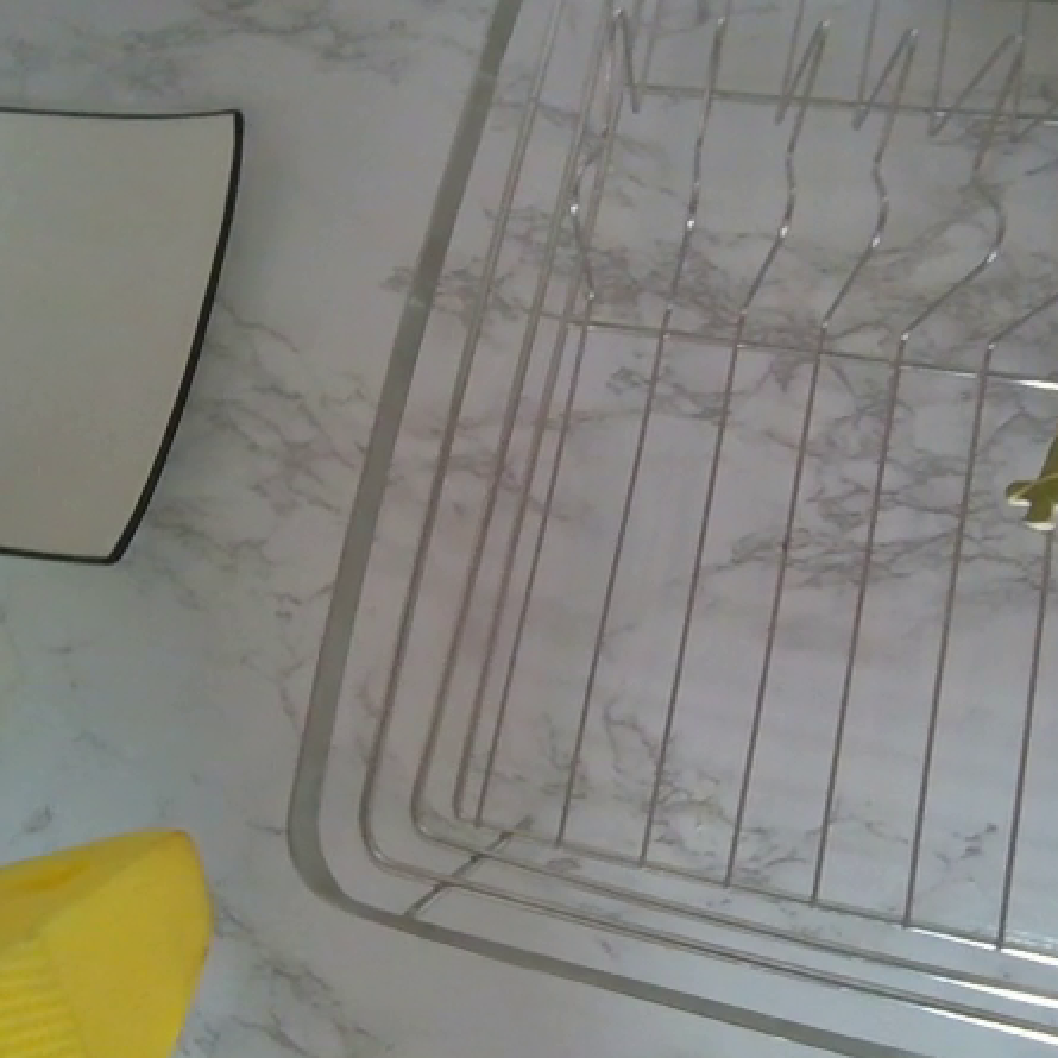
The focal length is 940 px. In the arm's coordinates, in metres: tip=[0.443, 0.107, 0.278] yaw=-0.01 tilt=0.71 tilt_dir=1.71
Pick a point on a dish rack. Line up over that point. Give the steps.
Dish rack: at (716, 714)
Going straight down, the gripper lands at: (765, 810)
Error right in the picture ≈ -0.017 m
Error up in the picture ≈ 0.035 m
Picture right, in the arm's axes = (cos(yaw), sin(yaw)) = (cos(-0.01), sin(-0.01)) = (1.000, -0.010)
Picture up, in the arm's axes = (-sin(yaw), cos(yaw)) = (0.010, 1.000)
Move = error right × picture right + error up × picture up = -0.017 × (1.000, -0.010) + 0.035 × (0.010, 1.000) = (-0.017, 0.035) m
New position = tip + move = (0.443, 0.107) + (-0.017, 0.035) = (0.426, 0.142) m
Length of the move = √((-0.017)² + 0.035²) = 0.039 m
Lined up before the move (within 0.02 m)? 0.039 ≥ 0.02, so no
